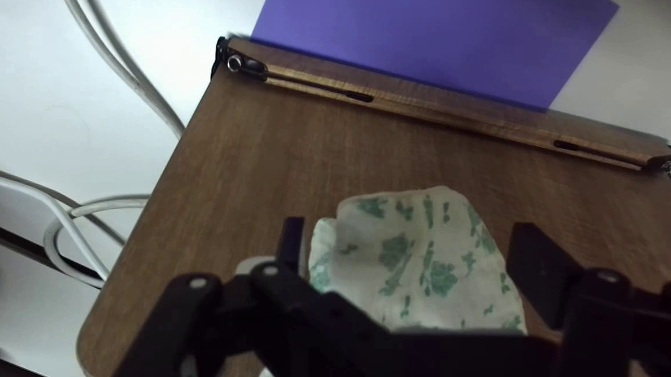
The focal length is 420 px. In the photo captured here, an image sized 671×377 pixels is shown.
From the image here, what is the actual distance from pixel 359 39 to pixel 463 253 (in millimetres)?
231

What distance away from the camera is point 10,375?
1.537 feet

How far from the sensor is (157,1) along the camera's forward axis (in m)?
0.333

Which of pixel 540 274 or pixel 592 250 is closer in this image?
pixel 540 274

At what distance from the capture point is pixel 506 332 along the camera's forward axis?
9.9cm

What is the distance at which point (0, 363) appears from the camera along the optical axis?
47.1 centimetres

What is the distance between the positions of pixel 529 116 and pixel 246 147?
0.237 metres

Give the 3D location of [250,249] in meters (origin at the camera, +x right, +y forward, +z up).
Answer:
(-0.044, 0.221, -0.032)

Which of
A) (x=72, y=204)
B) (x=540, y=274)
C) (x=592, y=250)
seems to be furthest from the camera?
(x=72, y=204)

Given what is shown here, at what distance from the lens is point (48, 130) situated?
37.2 centimetres

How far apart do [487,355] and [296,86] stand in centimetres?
26.4

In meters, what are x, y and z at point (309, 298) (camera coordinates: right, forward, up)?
(-0.006, 0.100, -0.026)

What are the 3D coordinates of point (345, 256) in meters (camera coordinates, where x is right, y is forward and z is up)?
(0.004, 0.172, -0.028)

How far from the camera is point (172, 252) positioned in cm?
20.9

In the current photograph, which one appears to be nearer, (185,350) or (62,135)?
(185,350)

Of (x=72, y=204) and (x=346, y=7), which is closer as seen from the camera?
(x=346, y=7)

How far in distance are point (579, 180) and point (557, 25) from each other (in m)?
0.129

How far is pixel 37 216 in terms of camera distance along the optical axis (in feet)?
1.332

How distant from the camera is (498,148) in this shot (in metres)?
0.340

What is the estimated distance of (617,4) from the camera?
347mm

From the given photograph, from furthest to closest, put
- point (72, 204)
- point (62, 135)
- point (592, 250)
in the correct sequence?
point (72, 204) → point (62, 135) → point (592, 250)

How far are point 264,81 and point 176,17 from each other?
0.095 meters

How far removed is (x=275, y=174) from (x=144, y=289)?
0.335 ft
